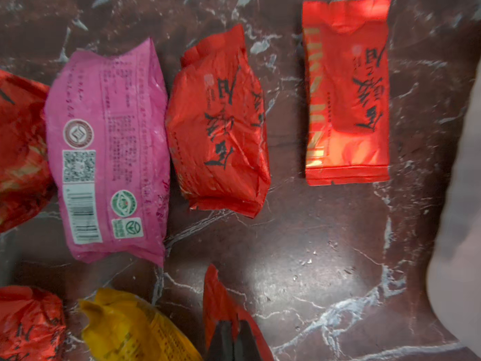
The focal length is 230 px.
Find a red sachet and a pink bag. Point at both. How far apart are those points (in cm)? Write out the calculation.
Red sachet: pixel (215, 117), depth ≈ 12.5 cm
Pink bag: pixel (105, 108), depth ≈ 12.8 cm
Gap in the image plane ≈ 6.2 cm
Depth gap = 12.8 - 12.5 = 0.3 cm
Total distance = sqrt(gap in the image plane^2 + depth gap^2) = sqrt(6.2^2 + 0.3^2) = 6.2 cm
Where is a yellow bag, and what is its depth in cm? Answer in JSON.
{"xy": [137, 343], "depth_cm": 11.1}
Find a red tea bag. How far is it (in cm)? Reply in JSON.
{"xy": [1, 188], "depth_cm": 12.0}
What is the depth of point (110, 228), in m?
0.13
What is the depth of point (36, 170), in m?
0.13
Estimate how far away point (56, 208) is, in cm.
15.6
